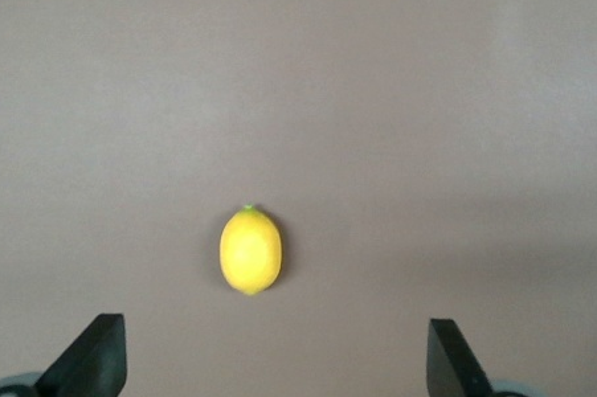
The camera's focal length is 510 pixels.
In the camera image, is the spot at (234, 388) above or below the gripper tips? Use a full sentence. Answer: In the camera image, the spot at (234, 388) is below the gripper tips.
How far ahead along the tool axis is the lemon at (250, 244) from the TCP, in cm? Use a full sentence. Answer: The lemon at (250, 244) lies ahead of the gripper tips, along the gripper axis, by 32.9 cm.
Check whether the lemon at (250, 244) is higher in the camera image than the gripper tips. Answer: Yes.
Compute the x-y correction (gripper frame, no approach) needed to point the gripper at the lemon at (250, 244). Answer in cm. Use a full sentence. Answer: The sideways and vertical offset from the gripper's axis to the lemon at (250, 244) is 4.7 cm to the left and 5.8 cm down.
